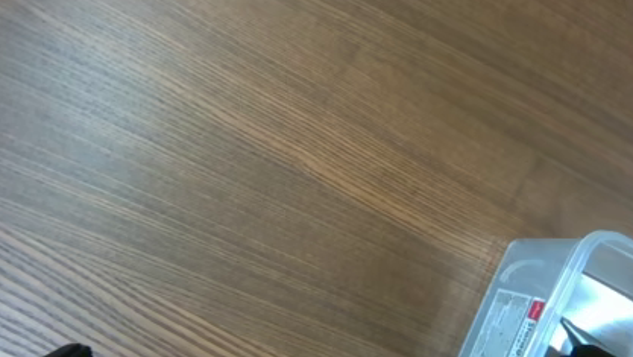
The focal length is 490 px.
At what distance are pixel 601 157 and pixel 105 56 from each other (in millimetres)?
379

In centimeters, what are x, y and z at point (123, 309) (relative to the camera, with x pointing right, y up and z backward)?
(-12.7, -8.6, -32.7)

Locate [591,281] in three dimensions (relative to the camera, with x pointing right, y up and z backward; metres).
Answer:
(0.220, -0.083, -0.381)

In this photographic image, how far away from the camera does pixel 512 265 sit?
0.345m

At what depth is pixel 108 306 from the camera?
12.80 inches

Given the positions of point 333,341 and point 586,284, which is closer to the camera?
point 333,341

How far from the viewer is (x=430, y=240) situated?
36.2 centimetres

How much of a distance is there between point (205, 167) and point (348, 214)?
0.105 m

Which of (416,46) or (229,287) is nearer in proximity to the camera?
(229,287)

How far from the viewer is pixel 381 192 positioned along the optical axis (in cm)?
35.8

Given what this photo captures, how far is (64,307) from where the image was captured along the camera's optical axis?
0.321 metres

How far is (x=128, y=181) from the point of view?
33.1cm

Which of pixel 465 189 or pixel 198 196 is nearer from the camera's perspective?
pixel 198 196

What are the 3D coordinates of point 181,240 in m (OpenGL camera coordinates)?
(-0.091, -0.042, -0.334)

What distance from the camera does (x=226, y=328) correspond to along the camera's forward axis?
0.336m

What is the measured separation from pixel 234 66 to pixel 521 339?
257 mm

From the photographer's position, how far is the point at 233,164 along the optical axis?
0.342 metres

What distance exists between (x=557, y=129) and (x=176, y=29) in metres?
0.295

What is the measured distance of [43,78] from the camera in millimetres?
326

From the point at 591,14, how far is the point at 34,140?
16.71 inches

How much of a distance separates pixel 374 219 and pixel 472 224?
77mm
